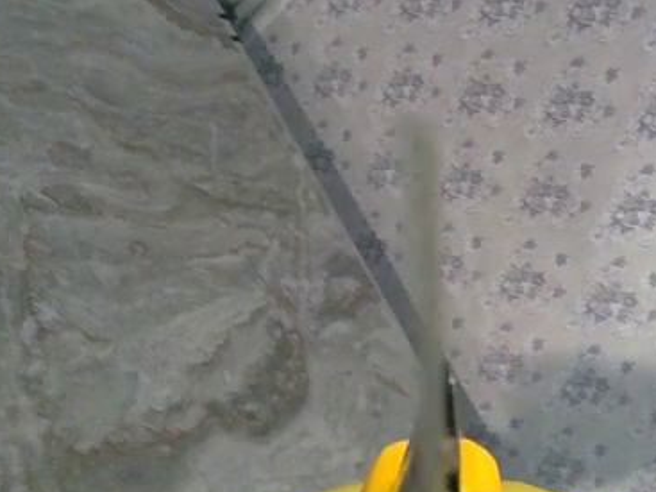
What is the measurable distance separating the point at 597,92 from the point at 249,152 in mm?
317

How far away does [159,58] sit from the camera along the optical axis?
0.628 meters

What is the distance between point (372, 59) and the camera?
28.89 inches

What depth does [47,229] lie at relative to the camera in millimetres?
454

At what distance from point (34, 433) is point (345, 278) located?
317 mm

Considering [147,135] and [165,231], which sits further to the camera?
[147,135]

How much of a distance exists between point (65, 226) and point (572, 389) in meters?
0.463

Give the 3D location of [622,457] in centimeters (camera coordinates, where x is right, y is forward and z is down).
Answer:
(27.6, 62.6, 19.8)

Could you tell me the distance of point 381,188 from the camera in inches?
29.39

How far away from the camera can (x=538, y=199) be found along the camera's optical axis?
0.647 meters

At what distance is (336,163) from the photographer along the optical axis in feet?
2.542

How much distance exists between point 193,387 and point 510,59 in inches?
16.25

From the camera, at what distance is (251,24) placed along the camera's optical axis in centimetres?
80.5

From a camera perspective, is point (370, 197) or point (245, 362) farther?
point (370, 197)

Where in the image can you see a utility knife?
(435, 444)

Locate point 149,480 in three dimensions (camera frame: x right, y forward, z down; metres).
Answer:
(-0.100, 0.408, 0.132)

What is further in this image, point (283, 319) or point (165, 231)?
point (283, 319)

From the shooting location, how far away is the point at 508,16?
0.643 meters
